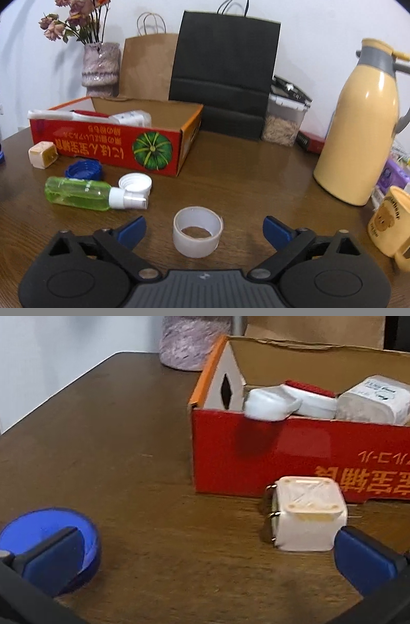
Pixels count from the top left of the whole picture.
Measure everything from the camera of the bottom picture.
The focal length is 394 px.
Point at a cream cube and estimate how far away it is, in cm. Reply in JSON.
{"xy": [309, 514], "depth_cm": 22.5}
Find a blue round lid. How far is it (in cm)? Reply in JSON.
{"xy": [40, 522], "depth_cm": 23.1}
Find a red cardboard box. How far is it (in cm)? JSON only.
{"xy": [369, 456], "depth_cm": 25.8}
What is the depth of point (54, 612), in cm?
6.8
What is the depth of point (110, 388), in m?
0.493
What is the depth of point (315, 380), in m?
0.472
